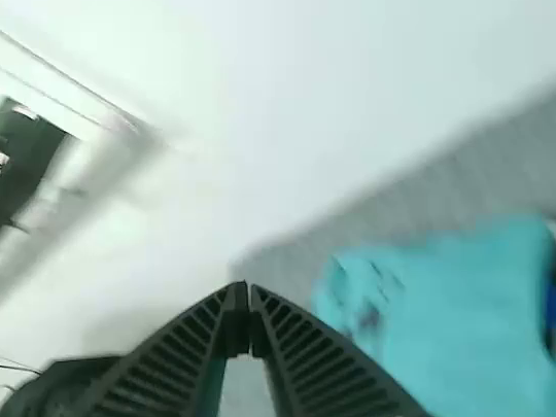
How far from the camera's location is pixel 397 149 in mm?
513

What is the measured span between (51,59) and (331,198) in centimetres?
32.9

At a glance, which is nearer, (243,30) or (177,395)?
(177,395)

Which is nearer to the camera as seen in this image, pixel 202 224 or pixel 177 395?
pixel 177 395

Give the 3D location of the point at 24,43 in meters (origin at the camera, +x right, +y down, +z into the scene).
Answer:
(-0.221, -0.143, 0.407)

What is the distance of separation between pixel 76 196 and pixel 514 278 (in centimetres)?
46.3

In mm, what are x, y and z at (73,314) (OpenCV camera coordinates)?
(-340, 176, 772)

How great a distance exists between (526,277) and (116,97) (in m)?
0.37

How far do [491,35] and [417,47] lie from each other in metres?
0.06

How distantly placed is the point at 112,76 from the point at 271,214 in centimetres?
25.2

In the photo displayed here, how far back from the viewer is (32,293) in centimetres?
71.4

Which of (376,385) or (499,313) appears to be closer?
(376,385)

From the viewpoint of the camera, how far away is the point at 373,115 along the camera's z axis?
1.570 ft

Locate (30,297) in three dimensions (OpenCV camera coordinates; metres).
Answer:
(-0.385, 0.138, 0.722)

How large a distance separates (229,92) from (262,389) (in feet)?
1.05

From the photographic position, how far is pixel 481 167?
43.9 cm

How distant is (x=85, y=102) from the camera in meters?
0.45

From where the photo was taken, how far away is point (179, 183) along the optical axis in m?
0.54

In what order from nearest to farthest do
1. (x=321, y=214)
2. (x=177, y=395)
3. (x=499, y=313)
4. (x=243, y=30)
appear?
(x=177, y=395) < (x=499, y=313) < (x=243, y=30) < (x=321, y=214)

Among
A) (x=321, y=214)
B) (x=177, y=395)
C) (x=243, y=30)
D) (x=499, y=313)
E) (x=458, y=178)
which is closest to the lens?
(x=177, y=395)

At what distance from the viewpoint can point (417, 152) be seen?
1.672ft

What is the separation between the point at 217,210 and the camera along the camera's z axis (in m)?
0.58

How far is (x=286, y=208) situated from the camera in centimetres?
58.3
